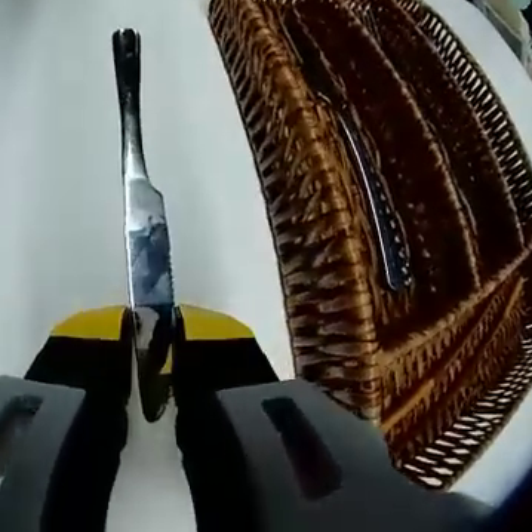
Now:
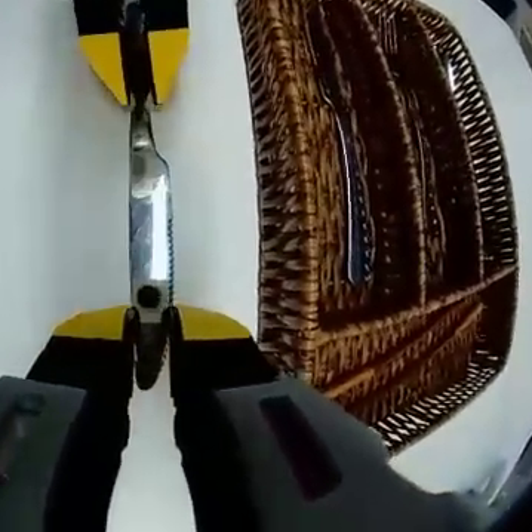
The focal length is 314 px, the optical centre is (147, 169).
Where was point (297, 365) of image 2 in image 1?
[359, 401]
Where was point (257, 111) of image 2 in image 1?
[248, 119]
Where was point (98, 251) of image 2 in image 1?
[83, 303]
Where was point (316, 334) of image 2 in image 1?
[378, 356]
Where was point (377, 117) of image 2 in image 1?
[378, 106]
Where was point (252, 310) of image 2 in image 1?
[285, 348]
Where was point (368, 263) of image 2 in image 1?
[404, 264]
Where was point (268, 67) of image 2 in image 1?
[254, 63]
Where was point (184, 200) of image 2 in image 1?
[185, 231]
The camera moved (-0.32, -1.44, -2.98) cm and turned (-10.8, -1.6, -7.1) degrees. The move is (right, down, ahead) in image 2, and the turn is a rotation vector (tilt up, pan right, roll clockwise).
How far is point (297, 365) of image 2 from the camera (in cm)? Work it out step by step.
Match in image 1: (359, 401)
Lens distortion: too large to triangulate
Depth by eye ≈ 10.6 cm
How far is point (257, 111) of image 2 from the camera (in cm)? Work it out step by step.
Match in image 1: (248, 119)
Lens distortion: too large to triangulate
Depth by eye ≈ 18.1 cm
